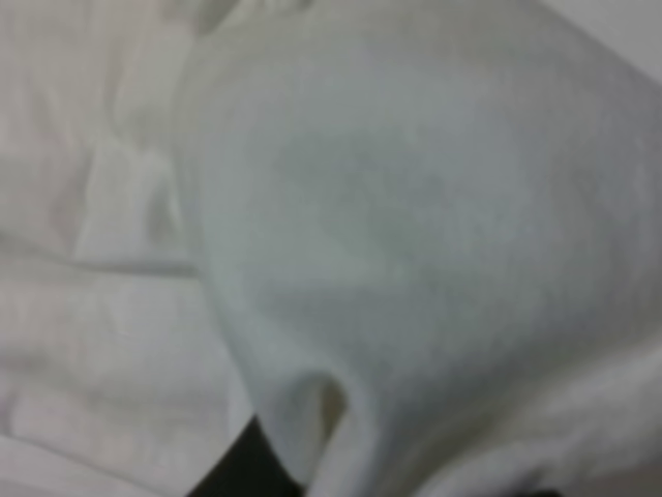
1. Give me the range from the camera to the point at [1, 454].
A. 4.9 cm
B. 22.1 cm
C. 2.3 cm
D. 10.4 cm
B
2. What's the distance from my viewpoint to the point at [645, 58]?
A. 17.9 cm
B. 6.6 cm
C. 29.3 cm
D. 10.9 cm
A
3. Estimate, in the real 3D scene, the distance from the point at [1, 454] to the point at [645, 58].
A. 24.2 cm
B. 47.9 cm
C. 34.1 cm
A
